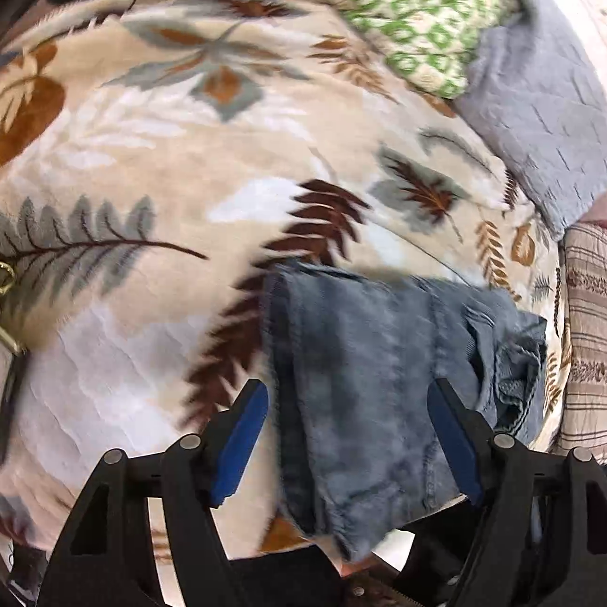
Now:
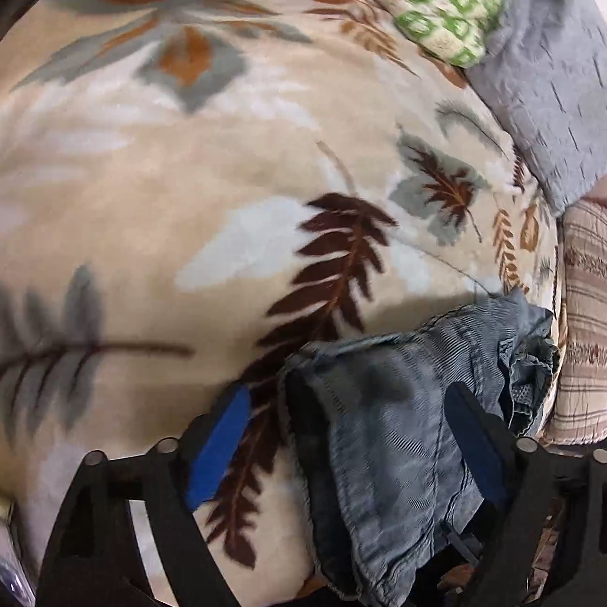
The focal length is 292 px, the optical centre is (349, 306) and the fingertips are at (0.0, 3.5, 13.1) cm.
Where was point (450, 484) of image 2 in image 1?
[420, 426]
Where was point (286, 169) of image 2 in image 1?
[286, 161]
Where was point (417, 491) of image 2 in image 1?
[379, 415]
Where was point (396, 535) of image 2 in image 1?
[357, 455]
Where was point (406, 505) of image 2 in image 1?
[368, 425]
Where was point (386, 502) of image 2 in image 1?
[347, 416]
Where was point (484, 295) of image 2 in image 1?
[464, 285]
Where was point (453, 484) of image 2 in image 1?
[423, 426]
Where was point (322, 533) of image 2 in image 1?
[288, 451]
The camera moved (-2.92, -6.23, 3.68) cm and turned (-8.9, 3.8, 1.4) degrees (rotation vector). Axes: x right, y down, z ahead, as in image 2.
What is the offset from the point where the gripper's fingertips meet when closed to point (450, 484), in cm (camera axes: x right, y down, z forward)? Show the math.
In image 1: (420, 426)
Lens distortion: too large to triangulate
Estimated depth ~ 15.2 cm
Right of the camera ~ 6.4 cm
Down from the camera ~ 11.4 cm
From the fingertips = (right, down, depth) - fingertips = (6.4, 11.4, 15.2) - (0.0, 3.5, 13.1) = (6.4, 7.9, 2.1) cm
Between the fingers? no
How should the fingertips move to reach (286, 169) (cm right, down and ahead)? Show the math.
In image 1: (286, 161)
Lens distortion: too large to triangulate
Estimated depth ~ 12.7 cm
Right of the camera ~ -3.0 cm
Down from the camera ~ -6.6 cm
From the fingertips = (right, down, depth) - fingertips = (-3.0, -6.6, 12.7) - (0.0, 3.5, 13.1) = (-3.0, -10.1, -0.4) cm
Between the fingers? no
